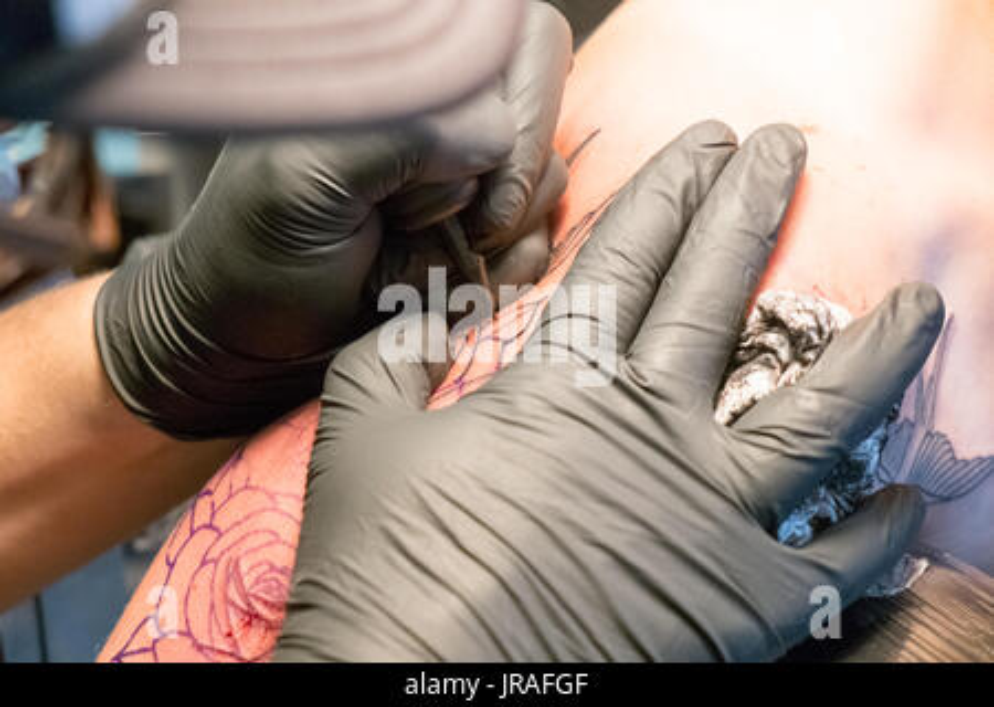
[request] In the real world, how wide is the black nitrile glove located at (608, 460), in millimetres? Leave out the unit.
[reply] 98
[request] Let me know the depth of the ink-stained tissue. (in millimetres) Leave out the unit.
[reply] 340
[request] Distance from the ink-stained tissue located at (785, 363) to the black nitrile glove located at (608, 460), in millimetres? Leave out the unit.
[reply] 58
